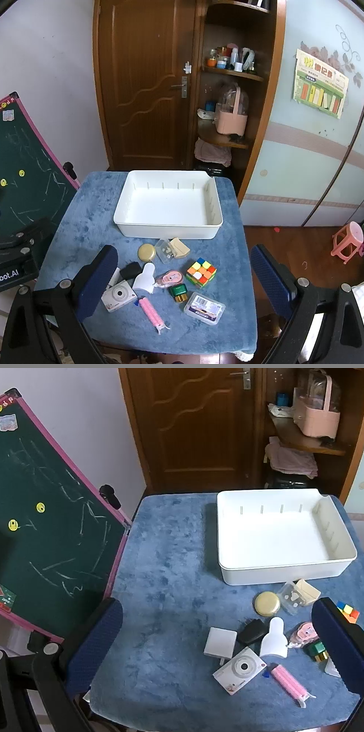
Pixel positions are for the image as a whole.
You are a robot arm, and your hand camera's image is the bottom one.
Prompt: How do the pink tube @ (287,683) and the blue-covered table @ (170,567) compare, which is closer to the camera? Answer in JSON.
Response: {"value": "pink tube"}

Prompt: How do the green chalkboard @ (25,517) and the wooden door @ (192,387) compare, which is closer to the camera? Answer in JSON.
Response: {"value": "green chalkboard"}

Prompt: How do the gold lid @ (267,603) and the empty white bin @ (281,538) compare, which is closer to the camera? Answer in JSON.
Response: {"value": "gold lid"}

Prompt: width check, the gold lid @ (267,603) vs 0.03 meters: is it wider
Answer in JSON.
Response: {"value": true}

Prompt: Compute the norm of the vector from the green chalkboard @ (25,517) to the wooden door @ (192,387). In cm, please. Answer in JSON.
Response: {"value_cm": 118.6}

